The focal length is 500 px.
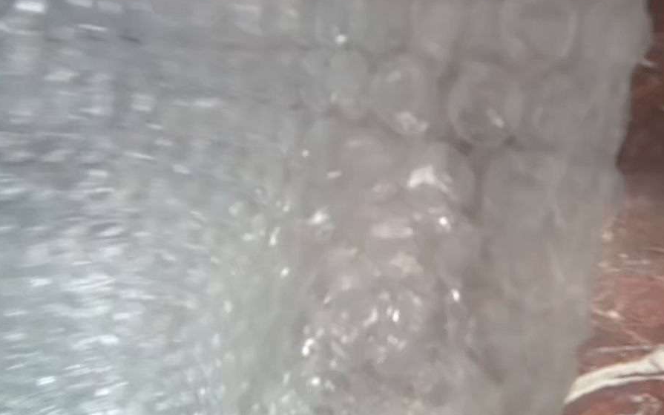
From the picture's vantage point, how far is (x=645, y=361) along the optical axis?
11.5 cm

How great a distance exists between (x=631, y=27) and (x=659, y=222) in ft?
0.137

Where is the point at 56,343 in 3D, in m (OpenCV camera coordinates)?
(-0.078, 0.038, 0.178)

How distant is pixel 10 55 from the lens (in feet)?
0.425

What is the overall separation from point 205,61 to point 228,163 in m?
0.022

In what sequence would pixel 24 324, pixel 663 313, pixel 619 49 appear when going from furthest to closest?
pixel 24 324 > pixel 663 313 > pixel 619 49

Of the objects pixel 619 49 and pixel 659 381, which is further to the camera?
pixel 659 381

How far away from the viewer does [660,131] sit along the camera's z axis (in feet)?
0.297

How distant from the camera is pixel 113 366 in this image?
17.7cm

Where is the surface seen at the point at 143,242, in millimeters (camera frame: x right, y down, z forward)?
(-45, 8, 144)

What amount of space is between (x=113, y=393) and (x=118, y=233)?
6.5cm

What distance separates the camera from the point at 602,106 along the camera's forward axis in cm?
9.2

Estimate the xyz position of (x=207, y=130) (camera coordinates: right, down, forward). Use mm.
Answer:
(-26, -16, 123)

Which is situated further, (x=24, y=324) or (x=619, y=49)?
(x=24, y=324)

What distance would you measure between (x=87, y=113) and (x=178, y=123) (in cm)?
2.1

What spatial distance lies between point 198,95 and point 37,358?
0.111 m

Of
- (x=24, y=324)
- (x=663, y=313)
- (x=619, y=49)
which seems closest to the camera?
(x=619, y=49)

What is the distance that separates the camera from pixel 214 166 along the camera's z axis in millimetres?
127

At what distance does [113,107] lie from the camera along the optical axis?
0.418ft

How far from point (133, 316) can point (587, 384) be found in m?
0.128

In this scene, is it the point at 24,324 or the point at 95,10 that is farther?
the point at 24,324

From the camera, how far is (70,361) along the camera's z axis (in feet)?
0.595

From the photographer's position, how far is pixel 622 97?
91 mm
